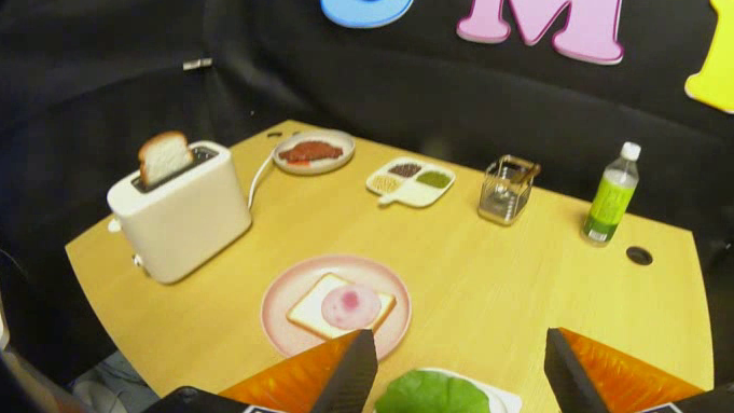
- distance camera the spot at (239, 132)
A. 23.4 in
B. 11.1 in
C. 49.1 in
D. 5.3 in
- C.
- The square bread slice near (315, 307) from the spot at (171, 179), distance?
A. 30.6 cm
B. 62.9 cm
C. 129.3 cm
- A.
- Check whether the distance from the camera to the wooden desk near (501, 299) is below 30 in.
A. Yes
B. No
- A.
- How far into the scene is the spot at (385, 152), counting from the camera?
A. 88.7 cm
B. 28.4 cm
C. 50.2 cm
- A.
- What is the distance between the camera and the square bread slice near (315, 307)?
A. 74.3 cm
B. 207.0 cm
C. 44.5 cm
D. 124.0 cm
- C.
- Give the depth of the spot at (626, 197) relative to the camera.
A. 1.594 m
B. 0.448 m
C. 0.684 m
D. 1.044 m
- B.
